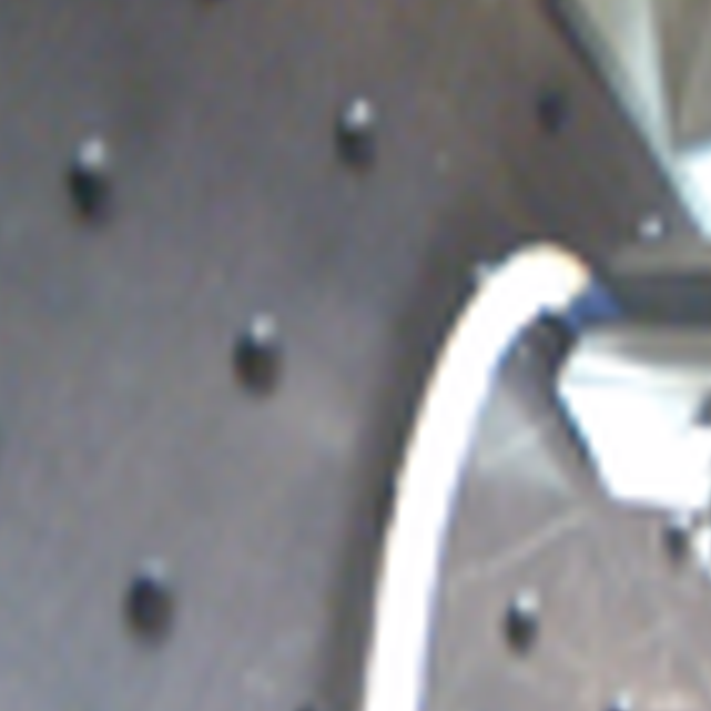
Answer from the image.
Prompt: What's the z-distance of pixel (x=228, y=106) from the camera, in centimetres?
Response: 12.1 centimetres

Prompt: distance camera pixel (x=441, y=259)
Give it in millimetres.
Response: 138 millimetres

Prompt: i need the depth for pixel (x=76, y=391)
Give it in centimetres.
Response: 11.1 centimetres

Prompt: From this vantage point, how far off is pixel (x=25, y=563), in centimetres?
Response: 10.7 centimetres

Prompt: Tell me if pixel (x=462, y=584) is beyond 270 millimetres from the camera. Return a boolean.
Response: false

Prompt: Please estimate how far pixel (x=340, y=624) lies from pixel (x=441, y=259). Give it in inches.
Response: 1.5 inches

